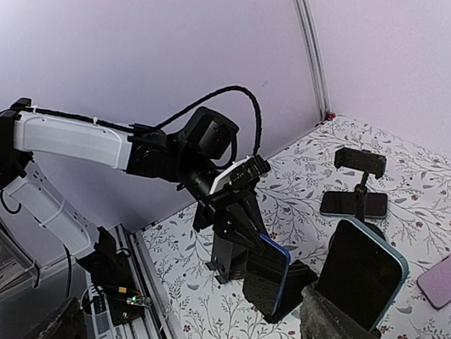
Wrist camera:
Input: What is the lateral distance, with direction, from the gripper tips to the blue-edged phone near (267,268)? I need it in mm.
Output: right by 111 millimetres
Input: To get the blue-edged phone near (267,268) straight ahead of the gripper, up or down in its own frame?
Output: down
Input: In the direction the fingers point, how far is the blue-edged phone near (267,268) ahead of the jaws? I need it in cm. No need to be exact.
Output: about 22 centimetres
